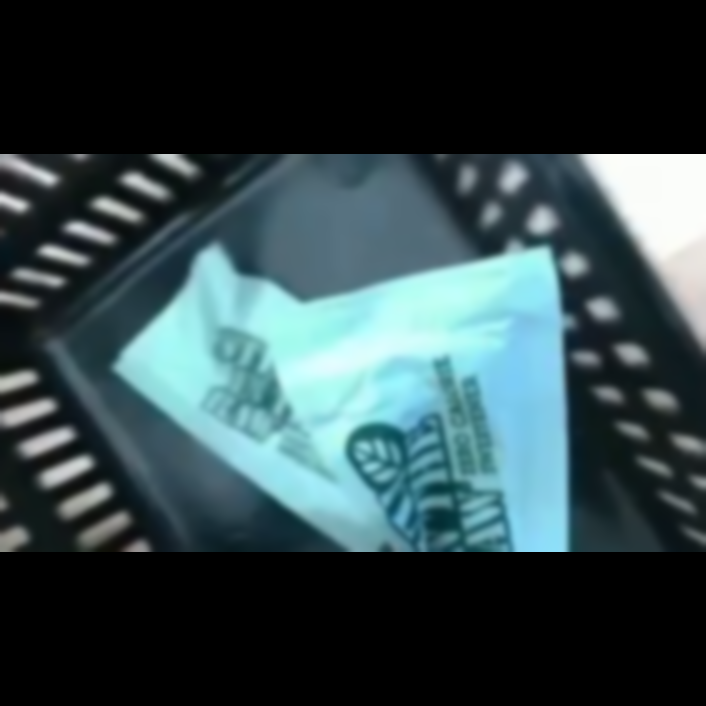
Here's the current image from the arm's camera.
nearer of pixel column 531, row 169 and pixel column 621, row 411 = Pixel column 531, row 169.
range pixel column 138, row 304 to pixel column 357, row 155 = 52 millimetres.
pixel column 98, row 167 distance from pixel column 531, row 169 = 71 millimetres.
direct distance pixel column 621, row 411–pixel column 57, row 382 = 109 millimetres.
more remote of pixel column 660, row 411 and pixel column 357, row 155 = Pixel column 357, row 155.
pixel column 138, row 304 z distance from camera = 160 millimetres.
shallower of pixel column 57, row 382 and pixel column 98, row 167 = Pixel column 98, row 167.
